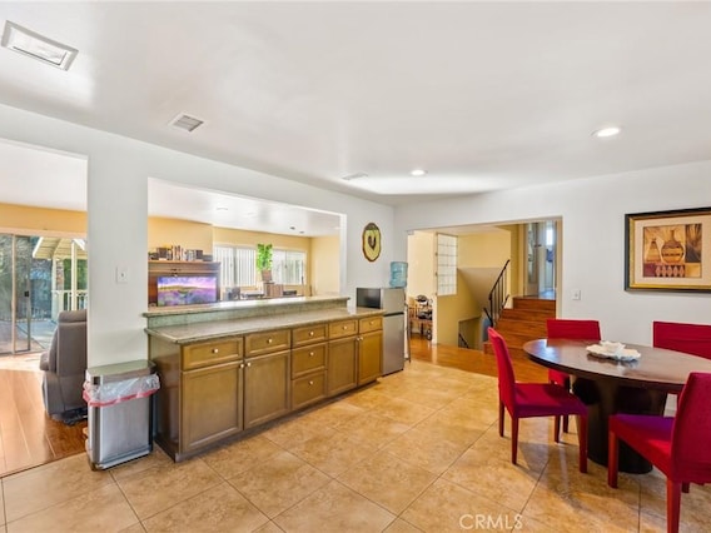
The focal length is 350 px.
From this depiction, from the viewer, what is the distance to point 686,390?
1.73 meters

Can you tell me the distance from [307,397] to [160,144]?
2664mm

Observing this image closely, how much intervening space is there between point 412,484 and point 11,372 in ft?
18.4

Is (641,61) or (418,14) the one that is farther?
(641,61)

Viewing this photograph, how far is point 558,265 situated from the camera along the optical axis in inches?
187

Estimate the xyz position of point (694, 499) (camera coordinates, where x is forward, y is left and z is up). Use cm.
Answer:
(217, -208, -144)

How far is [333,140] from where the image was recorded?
2866 millimetres

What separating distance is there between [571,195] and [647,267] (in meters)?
1.07

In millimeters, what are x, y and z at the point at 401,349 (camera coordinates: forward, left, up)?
(4863, -637, -1170)

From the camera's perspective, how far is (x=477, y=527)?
1.91 meters

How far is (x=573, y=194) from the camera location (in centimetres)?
408

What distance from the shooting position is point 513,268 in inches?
304

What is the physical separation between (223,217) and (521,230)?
21.3 ft

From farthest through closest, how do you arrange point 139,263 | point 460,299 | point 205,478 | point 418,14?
point 460,299 > point 139,263 > point 205,478 > point 418,14

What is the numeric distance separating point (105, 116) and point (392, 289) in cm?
360

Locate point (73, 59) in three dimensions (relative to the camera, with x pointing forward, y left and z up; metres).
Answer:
(1.74, 1.45, 1.06)

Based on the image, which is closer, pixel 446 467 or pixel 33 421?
pixel 446 467

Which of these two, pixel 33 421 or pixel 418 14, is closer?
pixel 418 14

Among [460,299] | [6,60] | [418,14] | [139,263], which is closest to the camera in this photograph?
[418,14]

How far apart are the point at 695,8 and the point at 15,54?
3107 millimetres

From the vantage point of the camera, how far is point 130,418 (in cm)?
252

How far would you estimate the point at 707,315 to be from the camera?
133 inches

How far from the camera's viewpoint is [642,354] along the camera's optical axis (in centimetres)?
269
